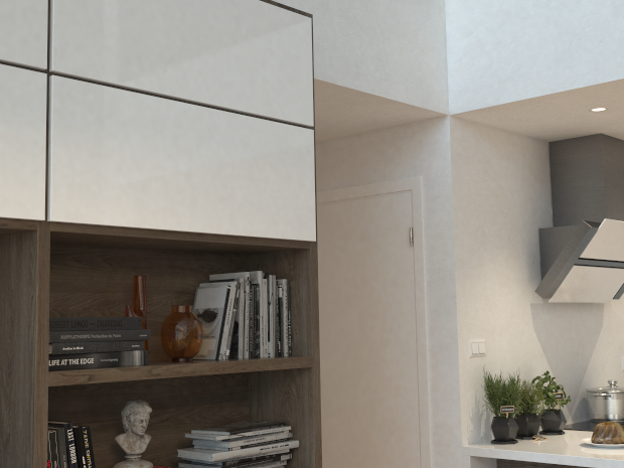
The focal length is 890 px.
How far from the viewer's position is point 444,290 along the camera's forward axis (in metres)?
4.21

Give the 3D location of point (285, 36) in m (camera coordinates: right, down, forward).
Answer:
(-0.09, -0.66, 2.97)

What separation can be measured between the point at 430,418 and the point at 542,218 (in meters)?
1.32

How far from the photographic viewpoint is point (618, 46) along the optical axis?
3679mm

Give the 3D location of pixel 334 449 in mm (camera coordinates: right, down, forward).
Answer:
(118, 1112, 4625)

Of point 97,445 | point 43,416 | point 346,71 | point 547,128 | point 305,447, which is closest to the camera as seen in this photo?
point 43,416

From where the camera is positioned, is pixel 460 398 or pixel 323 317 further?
pixel 323 317

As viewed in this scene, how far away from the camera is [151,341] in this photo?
2.88 meters

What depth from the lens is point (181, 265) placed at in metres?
2.99

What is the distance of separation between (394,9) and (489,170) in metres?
0.99

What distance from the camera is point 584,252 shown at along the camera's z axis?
14.9 ft

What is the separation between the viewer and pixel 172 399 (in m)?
2.92

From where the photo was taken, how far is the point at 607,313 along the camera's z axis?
5.29 metres

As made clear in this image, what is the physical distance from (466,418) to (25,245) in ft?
8.12

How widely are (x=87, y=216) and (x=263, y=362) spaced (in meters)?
0.76

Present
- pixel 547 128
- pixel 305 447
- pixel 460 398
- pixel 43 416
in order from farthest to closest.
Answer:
pixel 547 128, pixel 460 398, pixel 305 447, pixel 43 416

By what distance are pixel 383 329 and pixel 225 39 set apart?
2.09 meters

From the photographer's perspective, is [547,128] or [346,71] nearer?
[346,71]

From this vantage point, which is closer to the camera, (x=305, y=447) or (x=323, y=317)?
(x=305, y=447)

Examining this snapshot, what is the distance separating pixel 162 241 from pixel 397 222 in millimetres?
2001

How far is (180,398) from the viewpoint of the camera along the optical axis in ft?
9.66

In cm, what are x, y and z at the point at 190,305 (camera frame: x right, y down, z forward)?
(-37, 22, 274)

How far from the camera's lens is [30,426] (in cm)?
224
